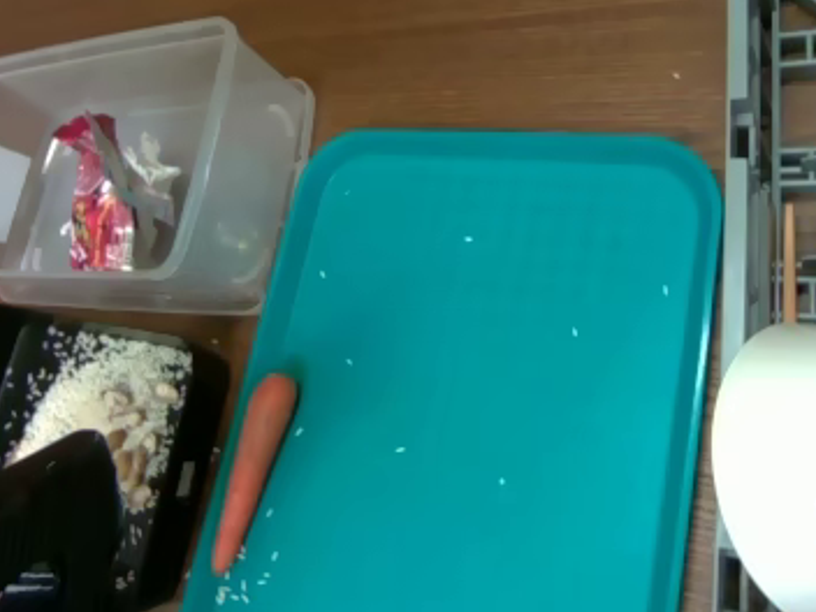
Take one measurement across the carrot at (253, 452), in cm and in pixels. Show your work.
Physical size ≈ 12.5 cm
Edges: (213, 560), (282, 375)
Size in the image = √((282 − 213)² + (560 − 375)²) = 197 px
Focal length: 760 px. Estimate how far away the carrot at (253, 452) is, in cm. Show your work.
Depth = focal length × physical size ÷ size in the image = 760 × 12.5 ÷ 197 = 48.2 cm
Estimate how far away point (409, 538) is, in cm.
44.3
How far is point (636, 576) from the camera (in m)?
0.384
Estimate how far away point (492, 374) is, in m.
0.455
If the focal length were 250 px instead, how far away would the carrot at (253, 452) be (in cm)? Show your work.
Depth = focal length × physical size ÷ size in the image = 250 × 12.5 ÷ 197 = 15.9 cm
